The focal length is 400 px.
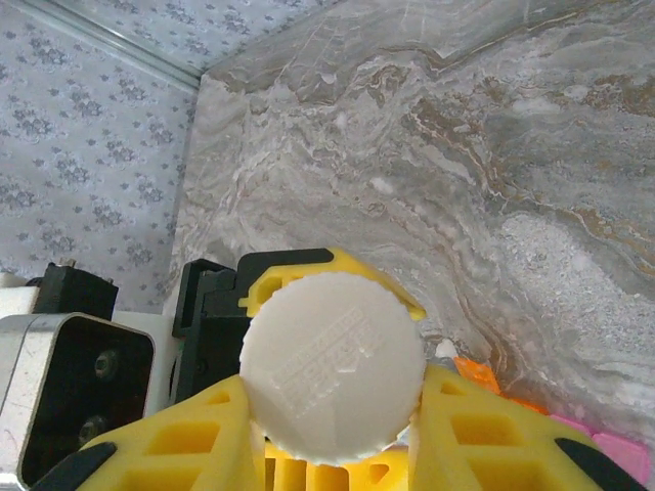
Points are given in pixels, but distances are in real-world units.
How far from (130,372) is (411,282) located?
295mm

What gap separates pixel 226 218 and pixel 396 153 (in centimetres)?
30.2

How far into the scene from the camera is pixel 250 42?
0.66 metres

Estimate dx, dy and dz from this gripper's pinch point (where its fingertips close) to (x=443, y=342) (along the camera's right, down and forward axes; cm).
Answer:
(10.0, 5.0, 25.9)

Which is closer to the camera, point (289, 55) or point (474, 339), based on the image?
point (474, 339)

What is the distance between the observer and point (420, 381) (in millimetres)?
83

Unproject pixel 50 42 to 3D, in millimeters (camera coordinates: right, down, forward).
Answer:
(-436, -319, 620)

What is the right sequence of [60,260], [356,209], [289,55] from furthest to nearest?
[60,260] → [289,55] → [356,209]

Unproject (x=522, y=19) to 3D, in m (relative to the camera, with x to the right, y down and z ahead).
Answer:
(0.173, -0.202, 0.353)

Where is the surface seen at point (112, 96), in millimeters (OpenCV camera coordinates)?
(-378, -260, 690)

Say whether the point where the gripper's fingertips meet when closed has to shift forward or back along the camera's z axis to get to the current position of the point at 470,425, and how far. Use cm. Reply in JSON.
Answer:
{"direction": "back", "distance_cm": 2.2}

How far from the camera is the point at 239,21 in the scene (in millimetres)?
618

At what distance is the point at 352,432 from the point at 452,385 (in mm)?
23

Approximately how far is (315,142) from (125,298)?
0.46 meters

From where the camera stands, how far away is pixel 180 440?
2.74 inches

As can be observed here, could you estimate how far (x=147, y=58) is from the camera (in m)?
0.72

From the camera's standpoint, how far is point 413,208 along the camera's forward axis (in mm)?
395

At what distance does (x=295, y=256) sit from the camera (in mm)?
152

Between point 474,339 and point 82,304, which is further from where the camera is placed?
point 474,339

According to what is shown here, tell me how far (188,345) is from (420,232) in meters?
0.28

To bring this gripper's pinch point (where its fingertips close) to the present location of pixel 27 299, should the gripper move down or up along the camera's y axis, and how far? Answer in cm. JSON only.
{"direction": "up", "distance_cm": 1.9}

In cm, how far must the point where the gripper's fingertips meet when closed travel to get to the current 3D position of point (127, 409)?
7.1

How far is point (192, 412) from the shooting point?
7.4cm

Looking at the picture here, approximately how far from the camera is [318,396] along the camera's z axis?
8.1cm

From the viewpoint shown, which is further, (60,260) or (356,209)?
(60,260)

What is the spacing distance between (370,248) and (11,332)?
344 millimetres

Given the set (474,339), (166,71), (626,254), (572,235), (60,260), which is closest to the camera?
(626,254)
